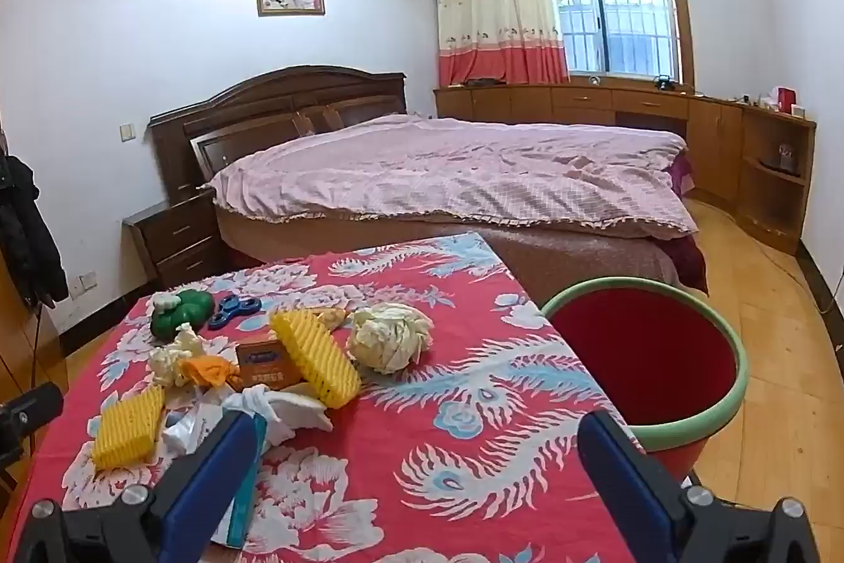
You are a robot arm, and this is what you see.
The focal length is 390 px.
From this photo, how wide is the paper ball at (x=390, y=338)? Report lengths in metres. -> ~0.068m
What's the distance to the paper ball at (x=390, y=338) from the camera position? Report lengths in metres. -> ~0.304m
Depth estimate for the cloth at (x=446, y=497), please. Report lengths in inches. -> ~8.3in
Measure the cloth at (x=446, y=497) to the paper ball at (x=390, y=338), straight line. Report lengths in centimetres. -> ~13.3cm
